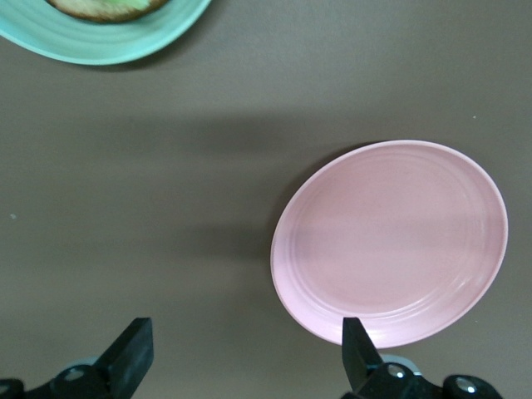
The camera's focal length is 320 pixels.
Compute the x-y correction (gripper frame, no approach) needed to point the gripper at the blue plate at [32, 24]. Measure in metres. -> In gripper coordinates, pointing the fingers straight at the blue plate at [32, 24] calls for a shift of 0.154 metres to the left and 0.180 metres up.
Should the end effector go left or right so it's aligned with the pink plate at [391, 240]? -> In the photo, the pink plate at [391, 240] is found to the right of the gripper.
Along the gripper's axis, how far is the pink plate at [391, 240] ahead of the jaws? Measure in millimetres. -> The forward distance from the fingertips along the gripper's axis to the pink plate at [391, 240] is 131 millimetres.
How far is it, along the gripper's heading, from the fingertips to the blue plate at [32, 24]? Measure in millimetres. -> Only counting the approach direction, the blue plate at [32, 24] is forward of the fingertip plane by 74 millimetres.
